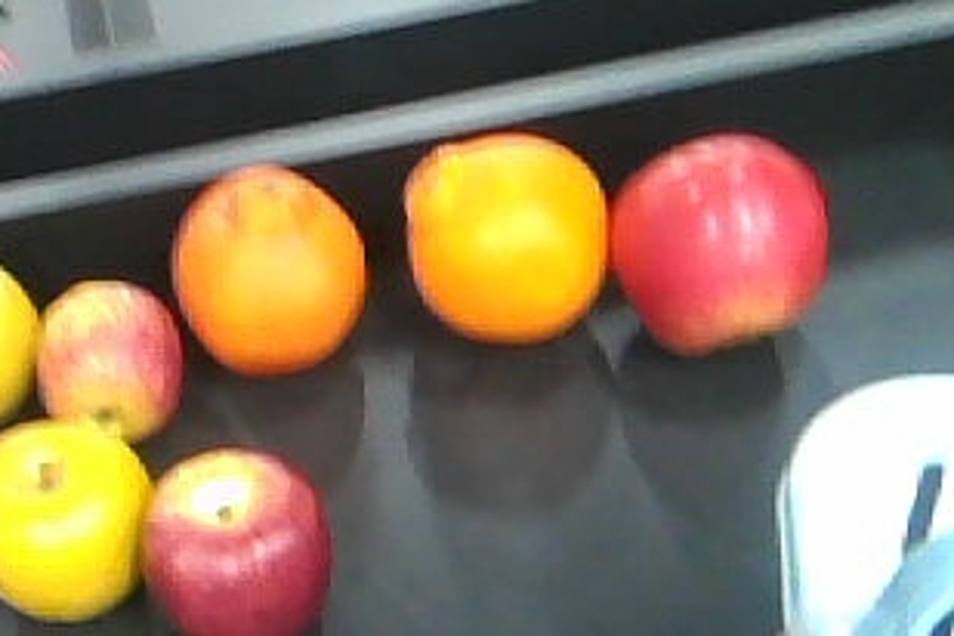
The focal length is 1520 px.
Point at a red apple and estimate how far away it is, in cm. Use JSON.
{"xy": [723, 223], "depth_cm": 65.8}
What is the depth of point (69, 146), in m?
0.83
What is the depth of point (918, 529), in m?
0.53
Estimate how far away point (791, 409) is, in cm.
68.9
